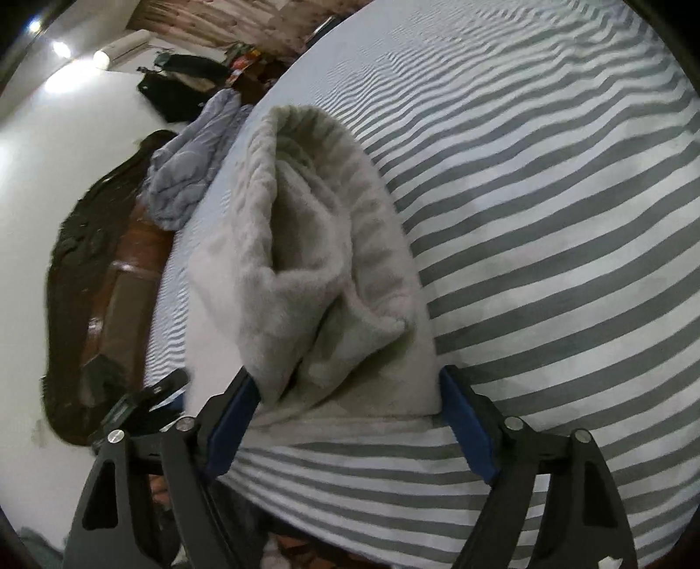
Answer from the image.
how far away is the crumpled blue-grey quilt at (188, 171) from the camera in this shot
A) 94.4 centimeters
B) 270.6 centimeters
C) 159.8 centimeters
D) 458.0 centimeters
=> A)
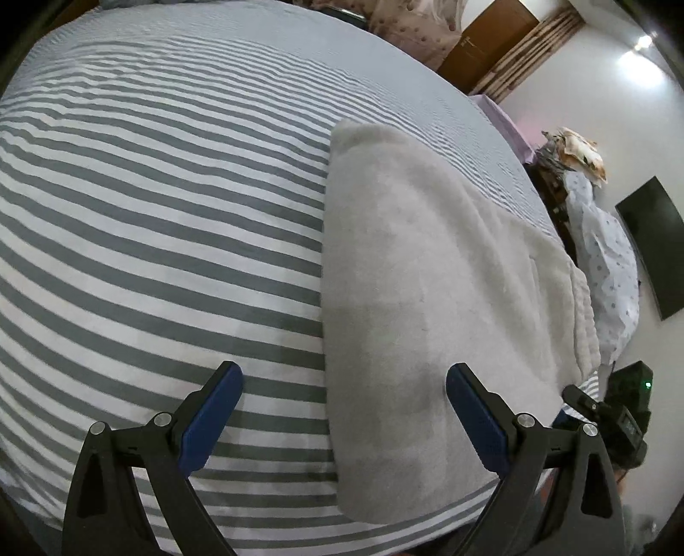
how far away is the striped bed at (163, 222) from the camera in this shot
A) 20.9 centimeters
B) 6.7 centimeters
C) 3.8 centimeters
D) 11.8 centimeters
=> D)
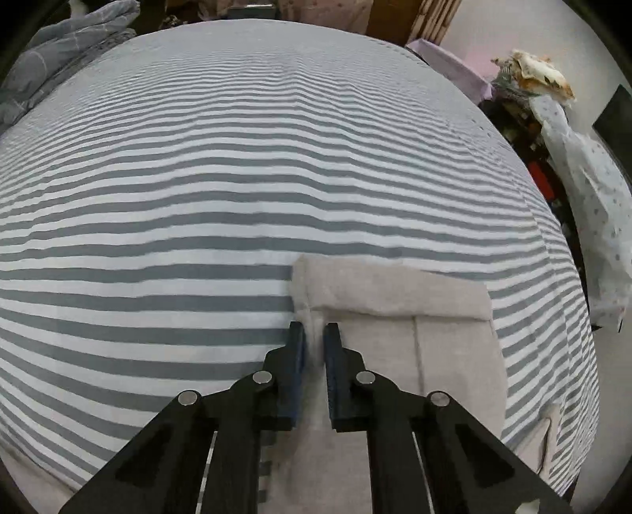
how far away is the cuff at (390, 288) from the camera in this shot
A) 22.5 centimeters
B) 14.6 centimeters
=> B)
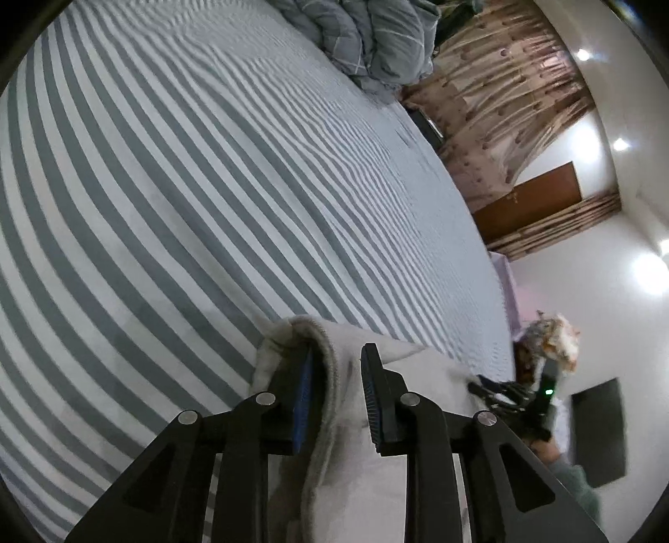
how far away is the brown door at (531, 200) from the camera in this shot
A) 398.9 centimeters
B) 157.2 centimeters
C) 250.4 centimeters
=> C)
